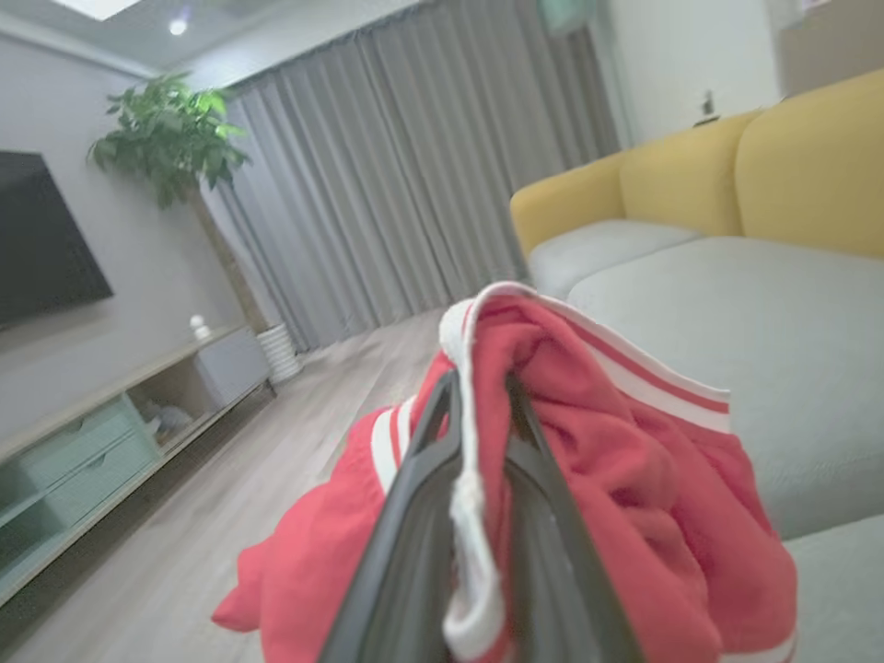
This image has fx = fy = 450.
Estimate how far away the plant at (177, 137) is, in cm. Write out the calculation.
Actual size ≈ 77.9 cm
Edge pixels: (98, 167), (228, 119)
Apparent size = √((228 − 98)² + (167 − 119)²) = 139 px
Distance from the camera = focal length × actual size / apparent size = 450 × 77.9 / 139 = 252.2 cm
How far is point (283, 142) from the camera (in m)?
3.433
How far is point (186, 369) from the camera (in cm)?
228.5
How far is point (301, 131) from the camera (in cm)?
340.5
